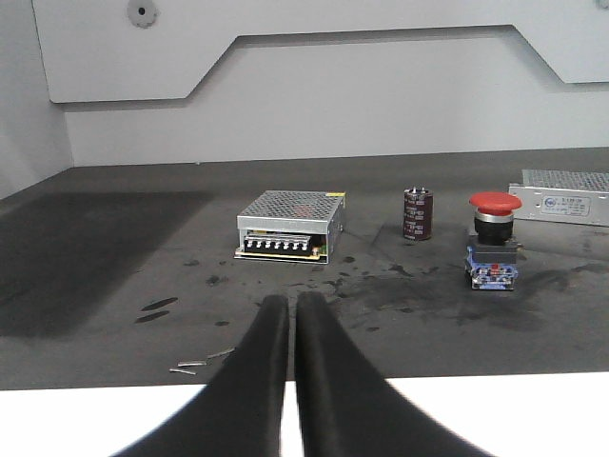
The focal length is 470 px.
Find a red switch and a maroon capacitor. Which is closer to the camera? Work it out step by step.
Red switch: at (494, 241), depth ≈ 38.7 cm
Maroon capacitor: at (418, 212), depth ≈ 50.2 cm
Compare the depths: 38.7 < 50.2
Answer: red switch
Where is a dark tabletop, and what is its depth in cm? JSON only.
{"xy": [96, 248], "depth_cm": 52.8}
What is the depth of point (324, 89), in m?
0.934
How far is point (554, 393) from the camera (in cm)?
23.6
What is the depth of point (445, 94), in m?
0.940
